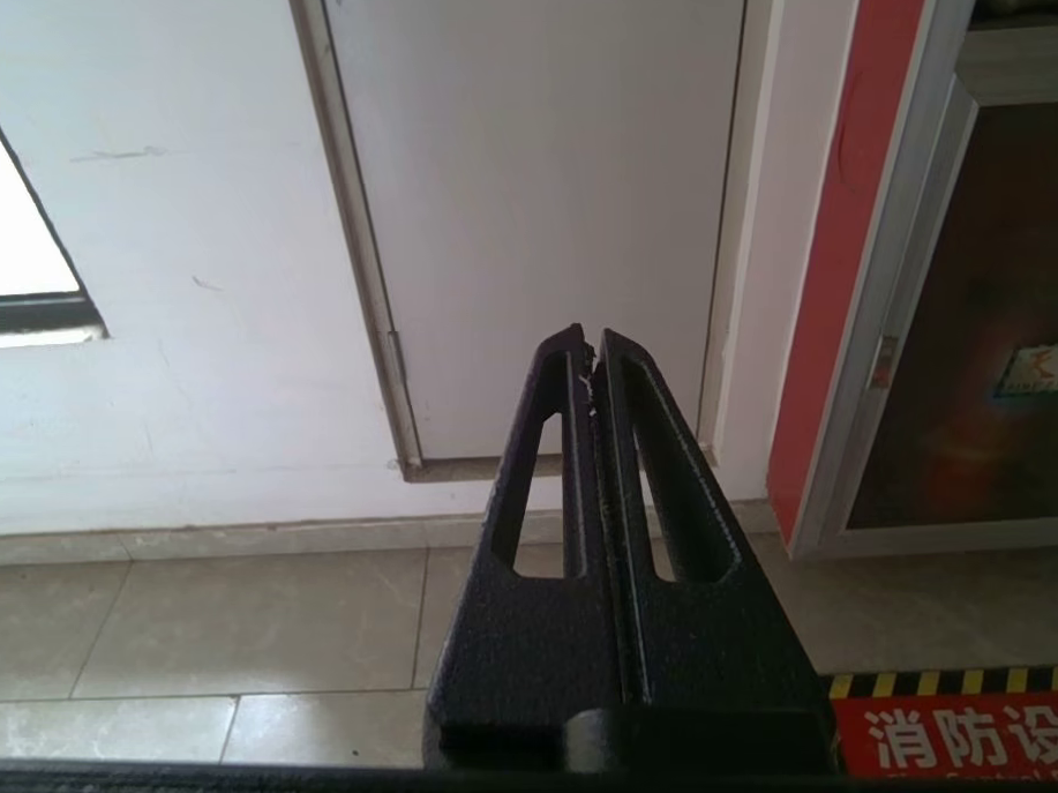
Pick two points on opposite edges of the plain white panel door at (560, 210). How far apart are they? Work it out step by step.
Actual size ~ 49.2 cm
Edge pixels: (368, 210), (719, 210)
Apparent size = 719 - 368 = 351 px
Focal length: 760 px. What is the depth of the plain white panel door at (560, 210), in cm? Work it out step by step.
Depth = focal length * actual size / apparent size = 760 * 49.2 / 351 = 106.5 cm
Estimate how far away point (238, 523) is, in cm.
145.9
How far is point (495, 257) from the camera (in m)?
1.109
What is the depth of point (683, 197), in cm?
104.9
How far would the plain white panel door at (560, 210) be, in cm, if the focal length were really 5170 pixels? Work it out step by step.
Depth = focal length * actual size / apparent size = 5170 * 49.2 / 351 = 724.7 cm
